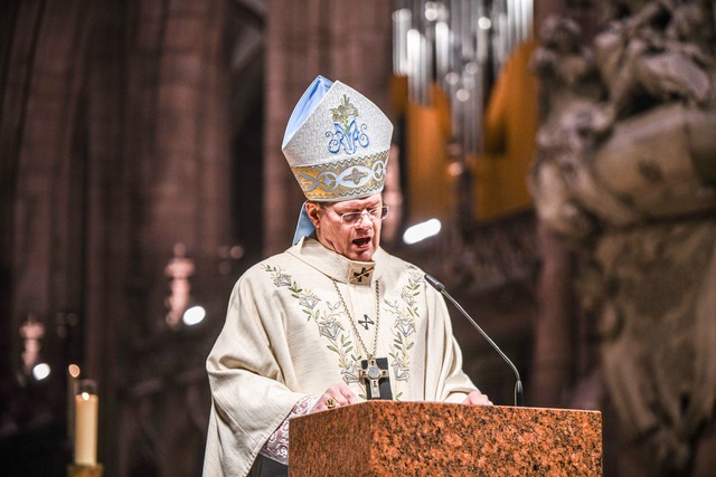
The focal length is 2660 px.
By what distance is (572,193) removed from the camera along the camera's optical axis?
13.1 metres

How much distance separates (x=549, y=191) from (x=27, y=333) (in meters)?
18.9

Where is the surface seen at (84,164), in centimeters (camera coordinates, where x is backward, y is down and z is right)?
(-3737, -104, -385)

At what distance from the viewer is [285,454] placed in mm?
6199

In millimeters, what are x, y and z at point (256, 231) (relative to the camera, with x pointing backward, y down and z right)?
(-39787, -101, -1516)

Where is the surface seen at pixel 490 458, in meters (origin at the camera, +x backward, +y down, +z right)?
(-5.42, 0.45, 0.27)

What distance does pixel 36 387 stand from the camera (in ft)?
100

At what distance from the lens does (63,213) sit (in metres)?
36.2

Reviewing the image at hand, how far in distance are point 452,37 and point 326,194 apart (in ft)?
54.3

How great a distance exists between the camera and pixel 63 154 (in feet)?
117

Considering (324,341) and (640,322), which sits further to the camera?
(640,322)

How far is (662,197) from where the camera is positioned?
1193 centimetres

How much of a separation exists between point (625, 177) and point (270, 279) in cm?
553

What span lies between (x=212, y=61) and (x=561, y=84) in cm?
1926

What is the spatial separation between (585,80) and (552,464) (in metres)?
7.88

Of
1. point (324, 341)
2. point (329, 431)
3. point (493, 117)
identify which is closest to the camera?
point (329, 431)

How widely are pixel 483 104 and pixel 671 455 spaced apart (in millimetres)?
11191

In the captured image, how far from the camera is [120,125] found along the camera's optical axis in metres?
34.5

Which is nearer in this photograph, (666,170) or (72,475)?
(72,475)

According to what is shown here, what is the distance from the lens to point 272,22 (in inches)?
952

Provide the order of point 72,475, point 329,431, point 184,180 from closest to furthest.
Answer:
point 329,431
point 72,475
point 184,180

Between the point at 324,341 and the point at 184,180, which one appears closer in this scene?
the point at 324,341

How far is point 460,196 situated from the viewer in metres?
22.9
